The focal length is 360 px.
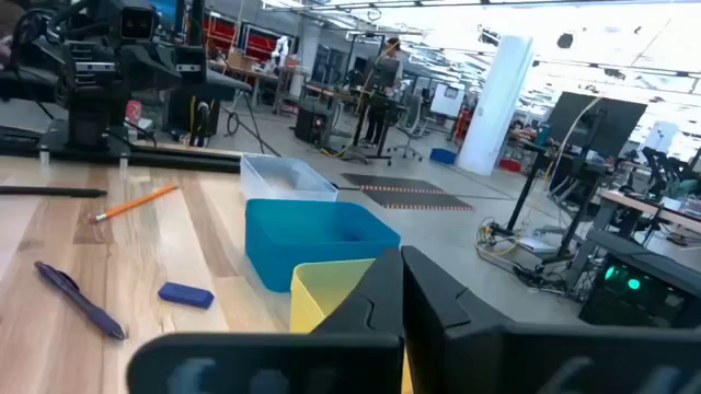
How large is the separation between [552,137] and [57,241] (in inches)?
106.21

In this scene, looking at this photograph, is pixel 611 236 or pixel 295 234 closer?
pixel 295 234

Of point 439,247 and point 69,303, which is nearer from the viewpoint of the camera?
point 69,303

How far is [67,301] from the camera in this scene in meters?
0.31

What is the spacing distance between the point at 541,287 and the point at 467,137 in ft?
8.46

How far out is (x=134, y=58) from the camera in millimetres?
457

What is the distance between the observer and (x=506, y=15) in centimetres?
436.2

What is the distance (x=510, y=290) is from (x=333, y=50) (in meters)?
3.63

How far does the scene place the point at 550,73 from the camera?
4255 millimetres

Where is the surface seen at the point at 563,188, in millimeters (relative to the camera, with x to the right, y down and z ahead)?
(1472, -82, 2507)

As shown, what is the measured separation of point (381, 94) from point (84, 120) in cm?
378.2

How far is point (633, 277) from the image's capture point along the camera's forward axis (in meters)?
1.88

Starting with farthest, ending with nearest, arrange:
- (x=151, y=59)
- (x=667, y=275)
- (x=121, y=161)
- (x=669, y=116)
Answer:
(x=669, y=116), (x=667, y=275), (x=121, y=161), (x=151, y=59)

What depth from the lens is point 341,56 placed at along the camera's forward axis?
4.52 m

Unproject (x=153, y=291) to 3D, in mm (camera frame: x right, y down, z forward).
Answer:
(-202, 92, 355)

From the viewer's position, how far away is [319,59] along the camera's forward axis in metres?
4.53

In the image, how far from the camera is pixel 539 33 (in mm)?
4239

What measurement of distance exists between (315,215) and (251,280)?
163 millimetres

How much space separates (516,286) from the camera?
220.6 cm

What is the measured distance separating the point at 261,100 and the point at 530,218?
3.39m

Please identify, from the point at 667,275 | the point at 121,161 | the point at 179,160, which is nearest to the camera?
the point at 121,161

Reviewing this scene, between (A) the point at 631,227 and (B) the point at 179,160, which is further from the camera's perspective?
(A) the point at 631,227

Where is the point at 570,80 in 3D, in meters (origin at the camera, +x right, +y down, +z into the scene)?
(2.513, -1.407, 4.138)
